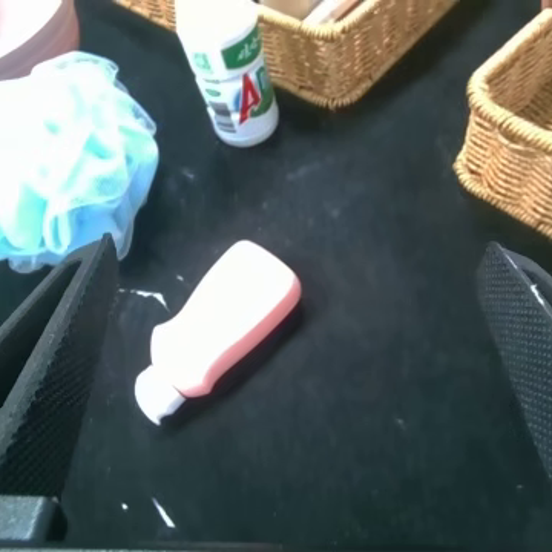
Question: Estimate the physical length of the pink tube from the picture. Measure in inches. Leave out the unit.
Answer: 4.5

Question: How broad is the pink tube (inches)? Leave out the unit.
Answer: 1.7

